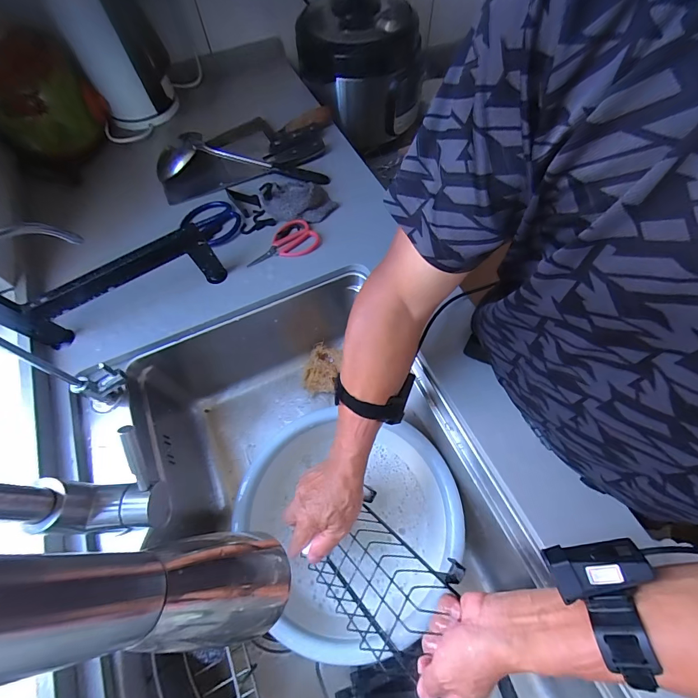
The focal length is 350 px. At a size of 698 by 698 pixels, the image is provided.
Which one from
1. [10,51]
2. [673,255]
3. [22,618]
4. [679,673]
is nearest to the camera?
[22,618]

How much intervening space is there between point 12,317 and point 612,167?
0.628 metres

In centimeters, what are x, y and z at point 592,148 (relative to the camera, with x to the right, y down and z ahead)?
(12.3, -10.1, 17.8)

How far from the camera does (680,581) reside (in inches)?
11.22

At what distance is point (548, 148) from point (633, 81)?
4.6 cm

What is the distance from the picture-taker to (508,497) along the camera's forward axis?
419 mm

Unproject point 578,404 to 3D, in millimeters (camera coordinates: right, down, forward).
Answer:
(186, 45, 286)

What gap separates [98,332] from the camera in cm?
53.7

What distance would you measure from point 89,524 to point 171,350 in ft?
0.836

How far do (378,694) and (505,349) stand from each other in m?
0.478

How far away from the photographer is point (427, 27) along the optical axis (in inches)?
37.19

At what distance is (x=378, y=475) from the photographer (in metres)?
0.595

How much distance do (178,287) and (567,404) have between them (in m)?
0.546

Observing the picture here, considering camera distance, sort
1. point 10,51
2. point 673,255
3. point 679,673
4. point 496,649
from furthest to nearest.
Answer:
point 10,51
point 496,649
point 679,673
point 673,255

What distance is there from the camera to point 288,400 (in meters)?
0.693

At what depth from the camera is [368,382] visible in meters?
0.388

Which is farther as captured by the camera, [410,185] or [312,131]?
[312,131]

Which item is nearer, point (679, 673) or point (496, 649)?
point (679, 673)

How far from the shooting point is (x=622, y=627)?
0.280 m

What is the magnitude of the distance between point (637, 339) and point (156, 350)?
21.97 inches

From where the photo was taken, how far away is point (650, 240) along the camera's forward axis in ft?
0.569

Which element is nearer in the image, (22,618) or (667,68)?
(22,618)

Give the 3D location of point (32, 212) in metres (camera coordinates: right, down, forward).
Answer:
(-0.628, -0.270, 0.700)
